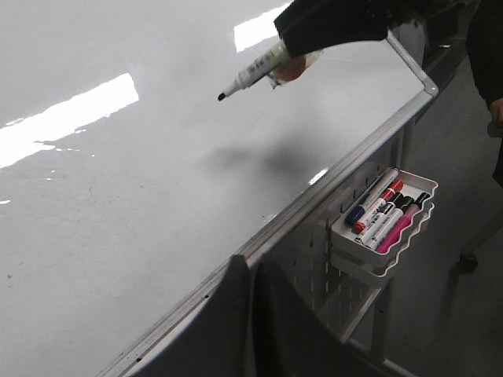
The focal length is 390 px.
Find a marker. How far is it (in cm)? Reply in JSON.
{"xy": [277, 55], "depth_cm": 29.5}
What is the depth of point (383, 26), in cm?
28.8
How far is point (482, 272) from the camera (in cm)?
139.7
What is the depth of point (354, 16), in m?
0.282
